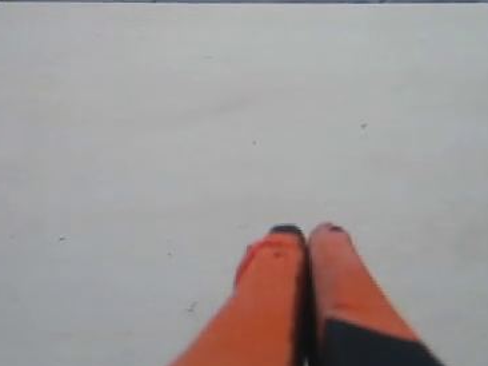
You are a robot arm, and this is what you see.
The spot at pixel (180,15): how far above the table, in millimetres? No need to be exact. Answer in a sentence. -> Its height is 0 mm.
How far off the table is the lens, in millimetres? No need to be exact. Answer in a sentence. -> It's 271 mm up.
